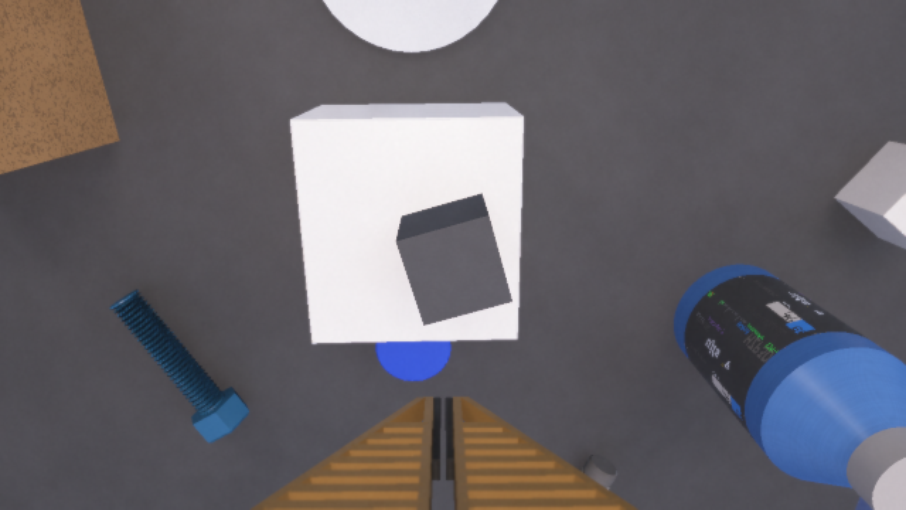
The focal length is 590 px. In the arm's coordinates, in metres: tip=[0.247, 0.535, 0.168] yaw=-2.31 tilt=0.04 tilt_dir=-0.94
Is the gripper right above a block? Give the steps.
Block: at (452, 259)
Where the gripper would land: (441, 266)
Offset right in the image ≈ 0.004 m
Offset up in the image ≈ 0.003 m
Image right, in the arm's axes = (cos(yaw), sin(yaw)) = (cos(-2.31), sin(-2.31)) = (-0.674, -0.739)
Image up, in the arm's axes = (-sin(yaw), cos(yaw)) = (0.739, -0.674)
Move = offset right · image right + offset up · image up = 0.004 · (-0.674, -0.739) + 0.003 · (0.739, -0.674) = (0.000, -0.005) m
New position = tip + move = (0.247, 0.535) + (0.000, -0.005) = (0.247, 0.530) m
Length of the move = √(0.000² + (-0.005)²) = 0.005 m
Lined up (within 0.02 m)? 0.005 < 0.02, so yes
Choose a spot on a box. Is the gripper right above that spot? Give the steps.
Box: at (388, 184)
Where the gripper would land: (441, 266)
Offset right in the image ≈ -0.020 m
Offset up in the image ≈ 0.021 m
Image right, in the arm's axes = (cos(yaw), sin(yaw)) = (cos(-2.31), sin(-2.31)) = (-0.674, -0.739)
Image up, in the arm's axes = (-sin(yaw), cos(yaw)) = (0.739, -0.674)
Move = offset right · image right + offset up · image up = -0.020 · (-0.674, -0.739) + 0.021 · (0.739, -0.674) = (0.029, 0.001) m
New position = tip + move = (0.247, 0.535) + (0.029, 0.001) = (0.276, 0.536) m
Length of the move = √(0.029² + 0.001²) = 0.029 m
Lined up (within 0.02 m)? 0.029 ≥ 0.02, so no
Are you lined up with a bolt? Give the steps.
Bolt: at (183, 369)
Where the gripper would land: (441, 266)
Offset right in the image ≈ -0.132 m
Offset up in the image ≈ -0.084 m
Image right, in the arm's axes = (cos(yaw), sin(yaw)) = (cos(-2.31), sin(-2.31)) = (-0.674, -0.739)
Image up, in the arm's axes = (-sin(yaw), cos(yaw)) = (0.739, -0.674)
Move = offset right · image right + offset up · image up = -0.132 · (-0.674, -0.739) + (-0.084) · (0.739, -0.674) = (0.027, 0.154) m
New position = tip + move = (0.247, 0.535) + (0.027, 0.154) = (0.274, 0.689) m
Length of the move = √(0.027² + 0.154²) = 0.156 m
Lined up (within 0.02 m)? 0.156 ≥ 0.02, so no
